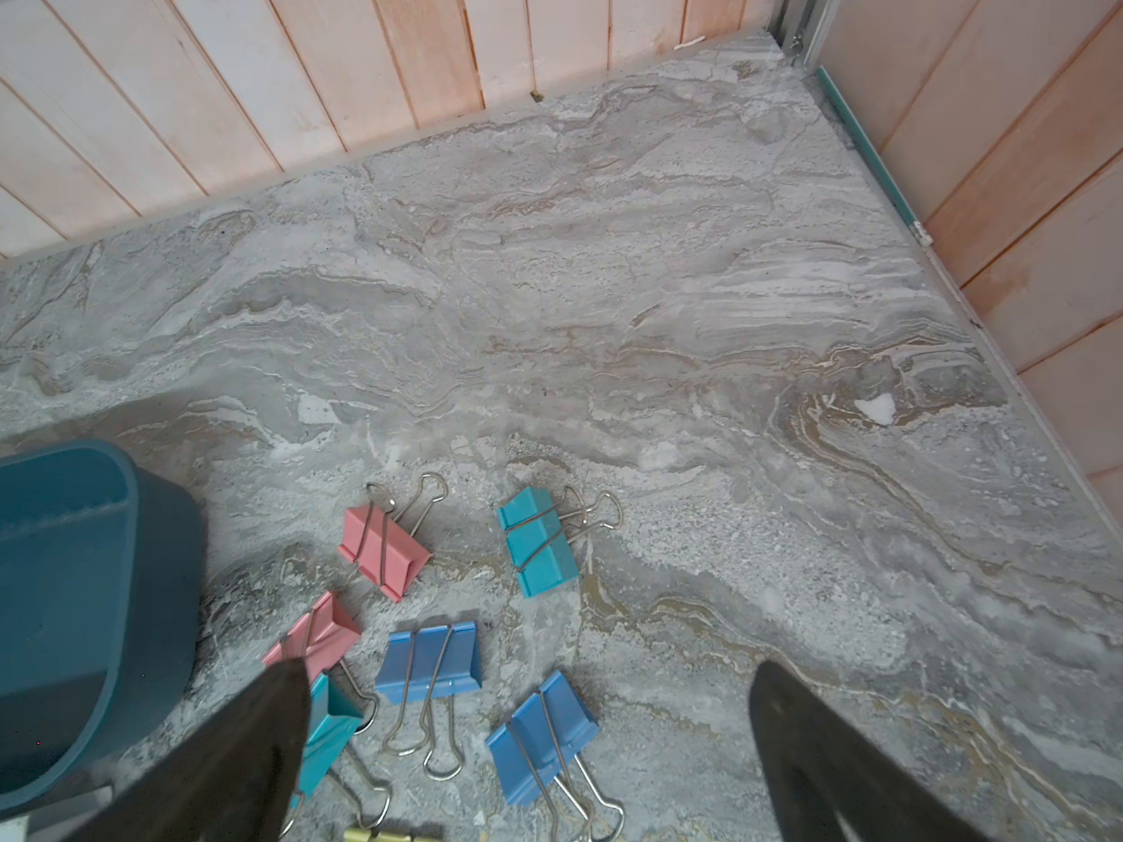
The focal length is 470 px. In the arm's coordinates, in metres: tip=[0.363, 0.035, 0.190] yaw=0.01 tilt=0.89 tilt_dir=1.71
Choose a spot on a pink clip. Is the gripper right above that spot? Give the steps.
Pink clip: pixel (323, 634)
Where the gripper would land: (581, 656)
Gap right in the image ≈ -0.138 m
Gap up in the image ≈ 0.008 m
Image right, in the arm's axes = (cos(yaw), sin(yaw)) = (cos(0.01), sin(0.01)) = (1.000, 0.010)
Image up, in the arm's axes = (-sin(yaw), cos(yaw)) = (-0.010, 1.000)
Move = gap right · image right + gap up · image up = -0.138 · (1.000, 0.010) + 0.008 · (-0.010, 1.000) = (-0.138, 0.007) m
New position = tip + move = (0.363, 0.035) + (-0.138, 0.007) = (0.225, 0.042) m
Distance to move = √((-0.138)² + 0.007²) = 0.138 m
Lined up (within 0.02 m)? 0.138 ≥ 0.02, so no
